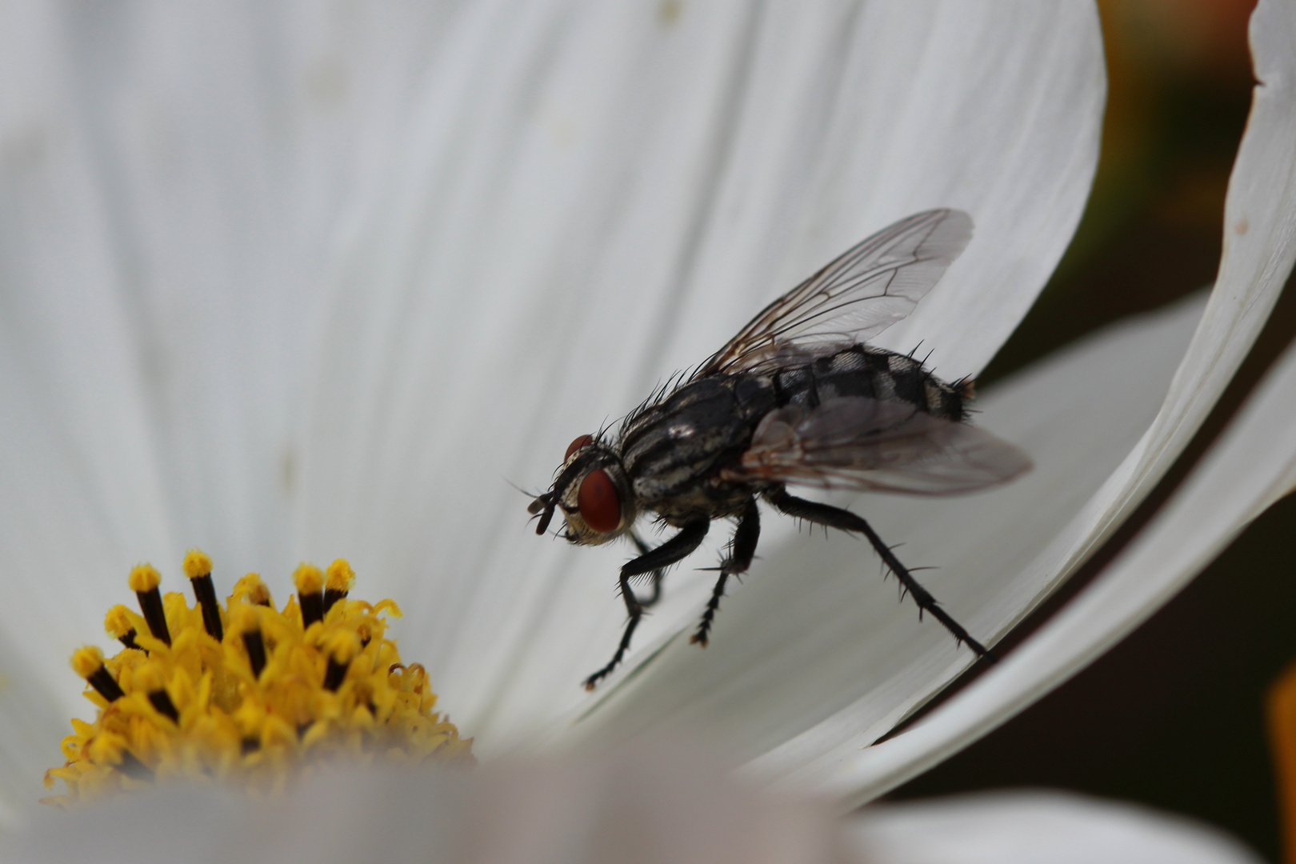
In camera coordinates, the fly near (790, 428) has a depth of 5.6 cm.
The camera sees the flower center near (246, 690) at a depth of 5.4 cm.
